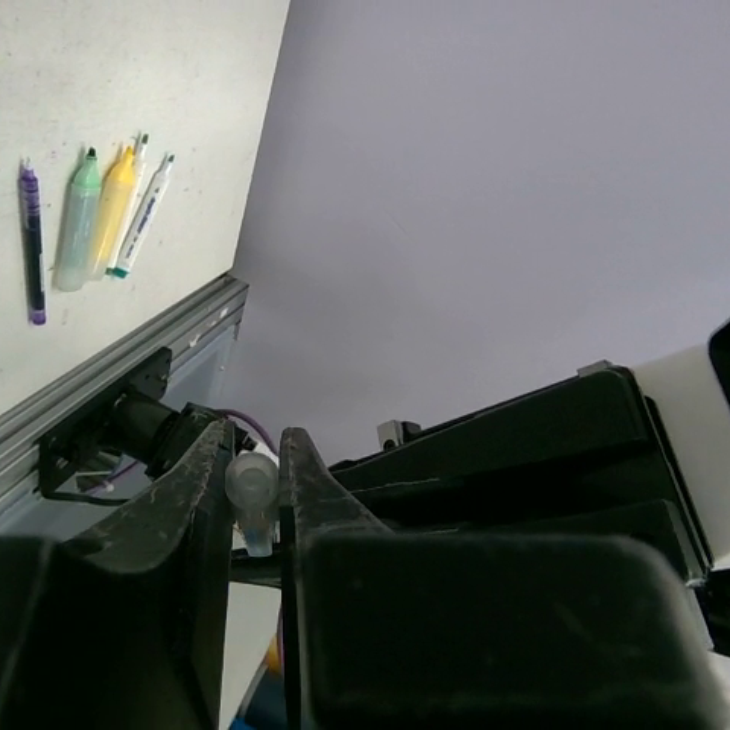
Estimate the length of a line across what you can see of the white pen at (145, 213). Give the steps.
Physical size ≈ 11.2 cm
Opposite edges: (117, 275), (172, 155)
Apparent size = √((172 − 117)² + (275 − 155)²) = 132 px
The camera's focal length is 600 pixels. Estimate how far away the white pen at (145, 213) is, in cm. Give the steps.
Distance = focal length × physical size / apparent size = 600 × 11.2 / 132 = 50.9 cm
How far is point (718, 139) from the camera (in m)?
0.545
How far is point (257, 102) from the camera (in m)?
0.619
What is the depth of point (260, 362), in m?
0.870
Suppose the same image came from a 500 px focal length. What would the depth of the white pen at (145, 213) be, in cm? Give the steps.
Distance = focal length × physical size / apparent size = 500 × 11.2 / 132 = 42.4 cm
